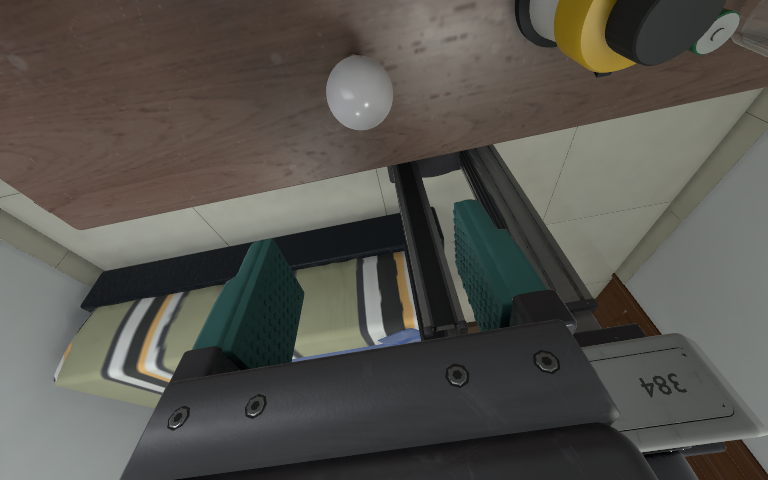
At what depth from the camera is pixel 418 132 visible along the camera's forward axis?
1.204ft

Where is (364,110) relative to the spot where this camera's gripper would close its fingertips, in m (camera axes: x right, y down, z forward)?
(-0.010, -0.113, 0.104)

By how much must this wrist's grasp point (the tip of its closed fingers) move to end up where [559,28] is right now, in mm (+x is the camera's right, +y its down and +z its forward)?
(147, -175, 97)

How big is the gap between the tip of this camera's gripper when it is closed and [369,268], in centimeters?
115.8

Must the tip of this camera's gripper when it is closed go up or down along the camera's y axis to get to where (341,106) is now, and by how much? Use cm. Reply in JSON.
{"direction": "up", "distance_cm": 11.6}

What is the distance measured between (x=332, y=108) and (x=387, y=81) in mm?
51

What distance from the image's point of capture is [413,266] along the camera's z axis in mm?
648

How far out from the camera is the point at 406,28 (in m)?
0.282

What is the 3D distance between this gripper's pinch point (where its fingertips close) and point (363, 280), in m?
1.125

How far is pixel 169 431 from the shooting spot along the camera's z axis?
0.198 ft

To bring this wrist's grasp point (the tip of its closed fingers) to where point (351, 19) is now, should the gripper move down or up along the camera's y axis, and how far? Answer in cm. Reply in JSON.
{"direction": "up", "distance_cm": 21.6}

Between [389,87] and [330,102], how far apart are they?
0.051 metres

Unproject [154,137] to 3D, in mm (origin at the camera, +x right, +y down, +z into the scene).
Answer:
(-272, -122, 338)

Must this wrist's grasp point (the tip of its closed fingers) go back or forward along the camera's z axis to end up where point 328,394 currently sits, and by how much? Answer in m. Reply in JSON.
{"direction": "back", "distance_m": 0.071}

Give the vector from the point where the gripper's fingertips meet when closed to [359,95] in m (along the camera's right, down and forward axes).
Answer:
(-0.014, -0.121, 0.097)

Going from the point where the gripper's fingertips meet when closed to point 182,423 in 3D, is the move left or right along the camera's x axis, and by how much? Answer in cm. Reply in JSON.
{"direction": "left", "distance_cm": 3.7}

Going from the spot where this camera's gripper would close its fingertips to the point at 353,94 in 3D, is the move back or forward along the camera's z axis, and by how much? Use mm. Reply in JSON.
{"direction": "forward", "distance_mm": 96}

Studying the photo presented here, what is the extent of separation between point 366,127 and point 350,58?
0.054 m

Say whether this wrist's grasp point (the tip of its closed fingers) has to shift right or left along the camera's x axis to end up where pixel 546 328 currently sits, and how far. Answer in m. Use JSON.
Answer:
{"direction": "right", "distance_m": 0.041}

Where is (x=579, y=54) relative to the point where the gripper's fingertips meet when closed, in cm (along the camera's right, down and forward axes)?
(15.7, -14.9, 9.0)
